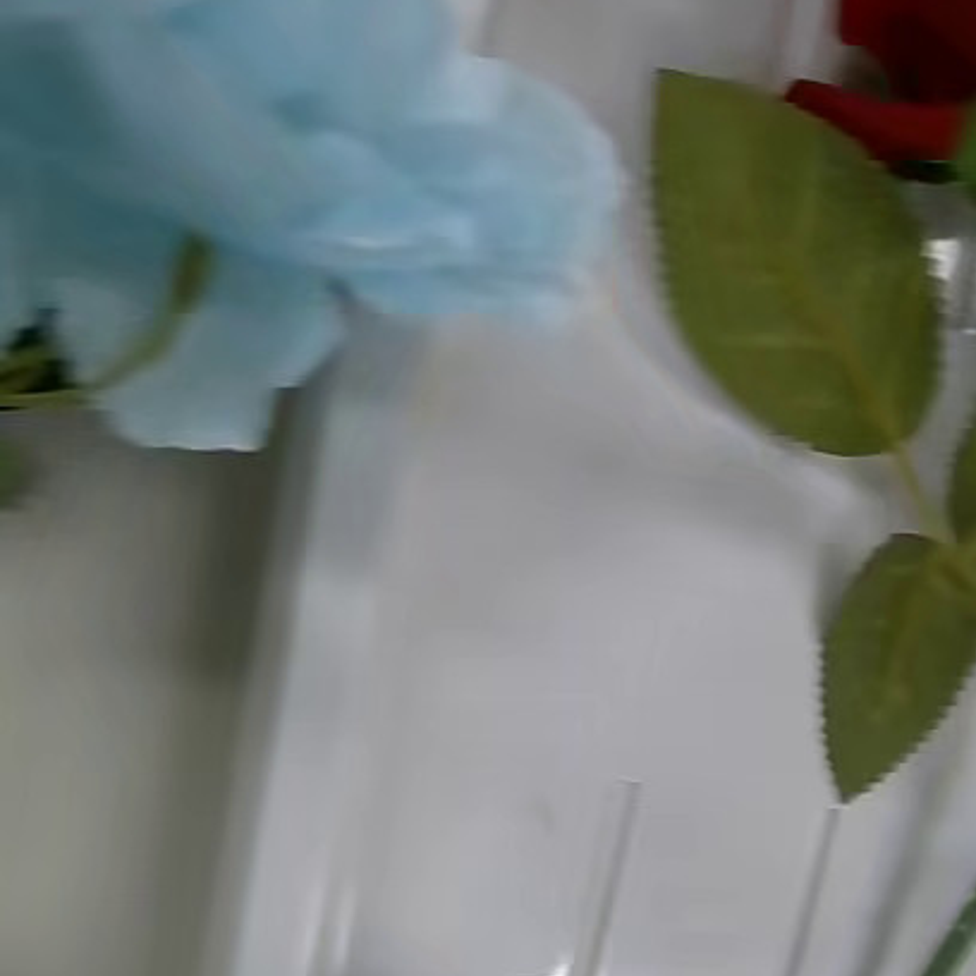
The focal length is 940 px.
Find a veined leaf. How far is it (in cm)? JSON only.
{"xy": [800, 276], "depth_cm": 18.4}
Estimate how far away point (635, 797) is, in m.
0.20
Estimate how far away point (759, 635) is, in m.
0.20
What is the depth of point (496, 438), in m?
0.18
